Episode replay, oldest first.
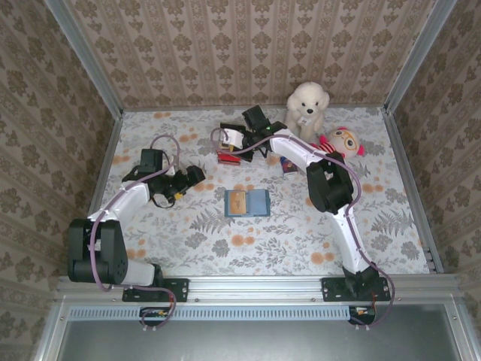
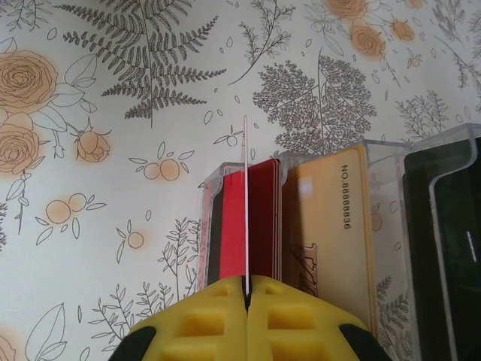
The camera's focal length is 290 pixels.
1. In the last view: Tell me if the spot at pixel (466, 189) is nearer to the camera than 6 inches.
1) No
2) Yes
2
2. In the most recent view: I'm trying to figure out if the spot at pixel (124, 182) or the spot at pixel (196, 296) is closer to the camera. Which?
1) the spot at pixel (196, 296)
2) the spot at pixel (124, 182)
1
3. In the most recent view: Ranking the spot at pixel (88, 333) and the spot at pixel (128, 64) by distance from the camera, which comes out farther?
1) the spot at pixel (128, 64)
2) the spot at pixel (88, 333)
1
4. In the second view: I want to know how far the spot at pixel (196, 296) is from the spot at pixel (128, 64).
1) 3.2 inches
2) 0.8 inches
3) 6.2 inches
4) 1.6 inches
3
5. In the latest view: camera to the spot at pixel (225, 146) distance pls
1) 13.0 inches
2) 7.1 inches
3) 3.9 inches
2
